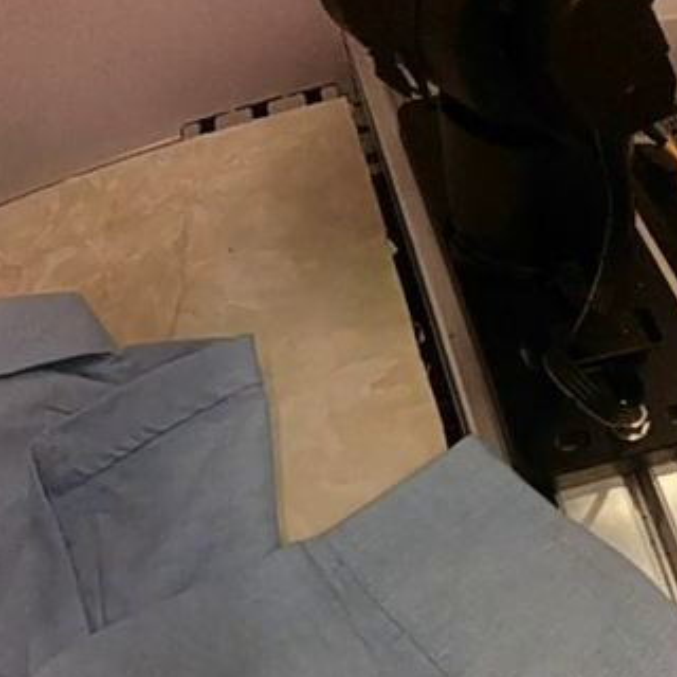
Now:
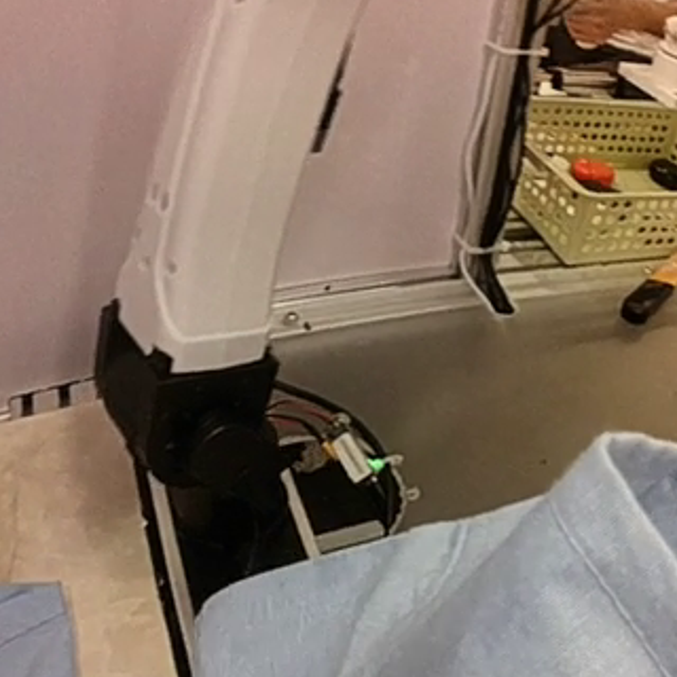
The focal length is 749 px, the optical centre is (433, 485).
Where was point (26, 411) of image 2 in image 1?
[205, 133]
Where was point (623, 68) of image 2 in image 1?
out of view
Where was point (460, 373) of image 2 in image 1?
out of view
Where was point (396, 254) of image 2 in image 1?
out of view
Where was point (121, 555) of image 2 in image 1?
[356, 296]
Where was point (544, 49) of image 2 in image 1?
out of view
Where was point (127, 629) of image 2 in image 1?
[368, 408]
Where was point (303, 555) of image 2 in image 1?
[665, 290]
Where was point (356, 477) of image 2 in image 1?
out of view
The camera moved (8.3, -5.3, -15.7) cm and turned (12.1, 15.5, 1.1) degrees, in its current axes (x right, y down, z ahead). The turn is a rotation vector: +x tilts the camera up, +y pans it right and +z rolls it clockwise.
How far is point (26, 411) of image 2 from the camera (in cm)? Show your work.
Same point in image 1: (205, 133)
Lens distortion: too large to triangulate
Depth by eye ≈ 50.5 cm
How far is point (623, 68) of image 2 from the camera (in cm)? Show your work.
Same point in image 1: out of view, so can't triangulate
Depth by eye ≈ 102.1 cm
